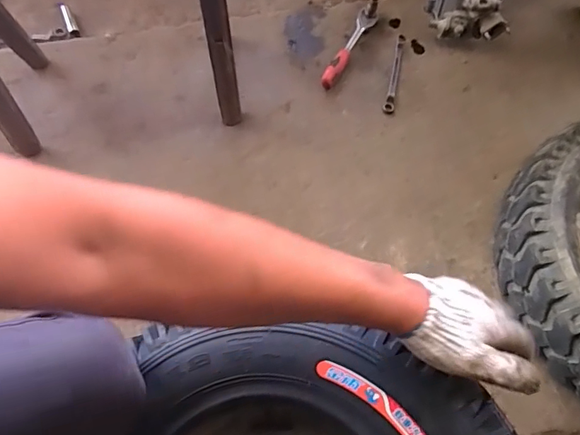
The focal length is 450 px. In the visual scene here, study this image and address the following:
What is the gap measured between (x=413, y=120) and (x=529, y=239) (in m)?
0.345

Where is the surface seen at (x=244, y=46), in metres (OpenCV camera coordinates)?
(-0.093, -0.353, 0.984)

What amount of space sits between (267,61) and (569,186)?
612 mm

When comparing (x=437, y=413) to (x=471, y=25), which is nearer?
(x=437, y=413)

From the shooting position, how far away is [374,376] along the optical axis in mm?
443

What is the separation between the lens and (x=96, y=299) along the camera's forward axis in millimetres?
279

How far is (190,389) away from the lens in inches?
18.95

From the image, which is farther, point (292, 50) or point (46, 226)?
point (292, 50)

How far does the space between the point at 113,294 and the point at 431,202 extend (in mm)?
639

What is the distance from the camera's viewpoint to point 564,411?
0.625 meters

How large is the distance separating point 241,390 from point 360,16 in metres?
0.812

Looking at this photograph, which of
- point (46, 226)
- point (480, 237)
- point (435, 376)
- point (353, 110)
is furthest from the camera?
point (353, 110)

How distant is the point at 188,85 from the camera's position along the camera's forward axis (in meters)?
0.920

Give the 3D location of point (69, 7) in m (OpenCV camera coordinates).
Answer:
(-0.483, -0.458, 1.060)

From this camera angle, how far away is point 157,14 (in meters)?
1.052

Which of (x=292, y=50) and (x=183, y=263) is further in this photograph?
(x=292, y=50)

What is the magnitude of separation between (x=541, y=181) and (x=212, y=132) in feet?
1.842

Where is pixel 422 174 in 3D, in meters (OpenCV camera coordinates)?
(0.242, -0.076, 0.828)

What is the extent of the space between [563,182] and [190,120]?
0.643m

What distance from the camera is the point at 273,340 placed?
0.474m

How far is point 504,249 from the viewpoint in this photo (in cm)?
68.6

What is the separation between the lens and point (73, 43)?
963mm

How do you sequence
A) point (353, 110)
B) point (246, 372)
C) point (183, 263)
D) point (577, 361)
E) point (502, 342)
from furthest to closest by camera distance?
1. point (353, 110)
2. point (577, 361)
3. point (246, 372)
4. point (502, 342)
5. point (183, 263)
